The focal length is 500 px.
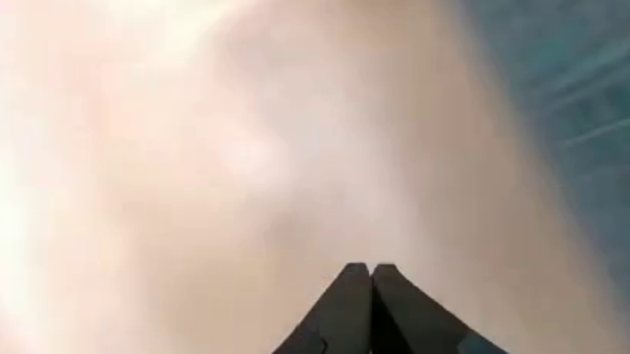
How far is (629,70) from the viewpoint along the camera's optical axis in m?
0.182

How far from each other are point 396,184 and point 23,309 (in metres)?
0.134

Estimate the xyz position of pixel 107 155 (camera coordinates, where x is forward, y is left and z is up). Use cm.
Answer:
(17.4, 7.2, 0.7)

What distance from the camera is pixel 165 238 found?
171 mm

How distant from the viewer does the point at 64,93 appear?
0.578 feet

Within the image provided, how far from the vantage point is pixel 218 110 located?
0.177 m

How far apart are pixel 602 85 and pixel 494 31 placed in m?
0.045

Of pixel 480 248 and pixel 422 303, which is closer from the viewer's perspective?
pixel 422 303

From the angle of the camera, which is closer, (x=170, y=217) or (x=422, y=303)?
(x=422, y=303)

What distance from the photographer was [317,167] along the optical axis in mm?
175

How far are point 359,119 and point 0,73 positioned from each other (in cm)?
12.7

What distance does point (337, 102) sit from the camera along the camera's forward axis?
0.178m

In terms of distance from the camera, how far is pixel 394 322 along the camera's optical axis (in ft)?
0.262

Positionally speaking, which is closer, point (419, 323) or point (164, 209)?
point (419, 323)

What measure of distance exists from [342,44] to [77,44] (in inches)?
3.69

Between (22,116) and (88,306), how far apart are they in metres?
0.070

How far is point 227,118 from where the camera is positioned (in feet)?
0.579

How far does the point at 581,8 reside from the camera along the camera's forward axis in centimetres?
18.4

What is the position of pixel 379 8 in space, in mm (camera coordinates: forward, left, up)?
(183, -23, 61)

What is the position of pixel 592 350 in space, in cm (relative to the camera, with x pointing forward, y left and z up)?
(17.0, -9.7, -6.1)

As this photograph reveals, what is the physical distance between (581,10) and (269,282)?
0.497ft
